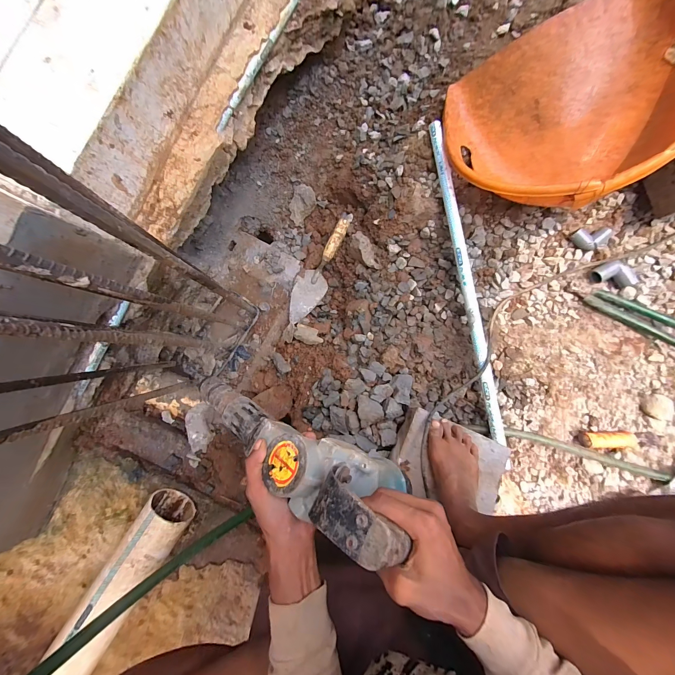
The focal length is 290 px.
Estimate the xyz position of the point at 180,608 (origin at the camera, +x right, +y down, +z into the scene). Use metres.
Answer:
(-0.322, 0.555, 0.594)

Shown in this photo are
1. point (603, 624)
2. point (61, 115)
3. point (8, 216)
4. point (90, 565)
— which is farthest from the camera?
point (90, 565)

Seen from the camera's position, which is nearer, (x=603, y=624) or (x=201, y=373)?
(x=603, y=624)

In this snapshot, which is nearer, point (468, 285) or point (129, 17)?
point (129, 17)

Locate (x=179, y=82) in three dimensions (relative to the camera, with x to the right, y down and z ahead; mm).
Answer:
(-272, -440, 501)

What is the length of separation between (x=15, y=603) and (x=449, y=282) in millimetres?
1156

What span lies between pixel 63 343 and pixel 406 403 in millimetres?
649

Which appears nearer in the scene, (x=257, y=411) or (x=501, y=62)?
(x=257, y=411)

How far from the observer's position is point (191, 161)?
547 millimetres

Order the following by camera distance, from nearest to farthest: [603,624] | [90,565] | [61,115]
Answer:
[603,624]
[61,115]
[90,565]

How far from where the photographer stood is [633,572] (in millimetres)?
240

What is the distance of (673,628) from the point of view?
21.1 centimetres

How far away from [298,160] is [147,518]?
89.7cm

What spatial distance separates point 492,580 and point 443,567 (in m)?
0.130

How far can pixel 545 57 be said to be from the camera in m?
0.582

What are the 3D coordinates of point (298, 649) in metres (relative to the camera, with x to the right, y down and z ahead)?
(-0.040, 0.321, 0.298)

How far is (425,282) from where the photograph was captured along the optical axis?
2.384 ft

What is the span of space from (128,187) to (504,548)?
786mm

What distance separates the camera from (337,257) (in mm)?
792

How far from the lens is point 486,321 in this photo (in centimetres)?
70.7

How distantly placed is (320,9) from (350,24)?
0.180 m

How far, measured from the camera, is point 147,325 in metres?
0.657

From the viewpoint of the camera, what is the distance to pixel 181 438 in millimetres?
652
